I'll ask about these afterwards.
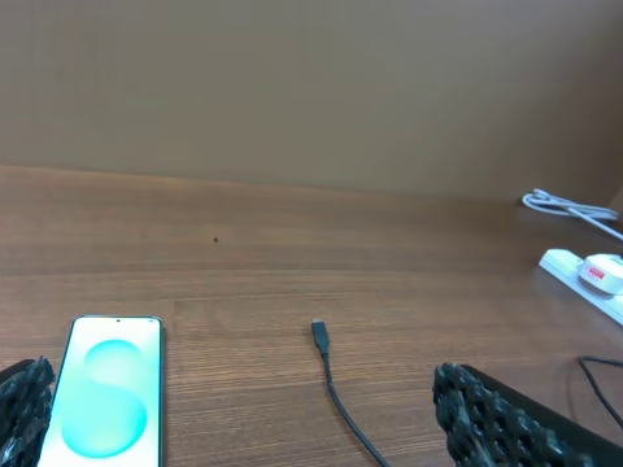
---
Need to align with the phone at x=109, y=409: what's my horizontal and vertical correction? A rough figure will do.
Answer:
left by 0.09 m / down by 0.15 m
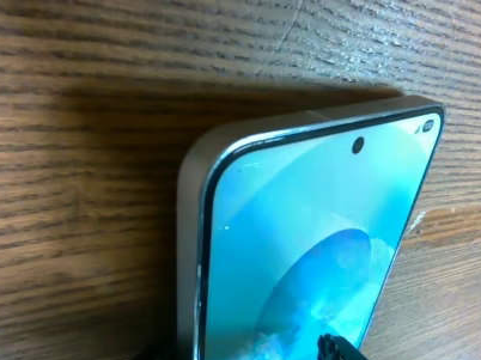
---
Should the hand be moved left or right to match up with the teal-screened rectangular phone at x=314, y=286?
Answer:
right
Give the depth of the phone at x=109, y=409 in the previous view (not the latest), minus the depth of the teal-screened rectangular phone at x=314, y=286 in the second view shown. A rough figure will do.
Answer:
0.18 m
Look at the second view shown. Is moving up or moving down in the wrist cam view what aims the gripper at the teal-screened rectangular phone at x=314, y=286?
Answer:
up
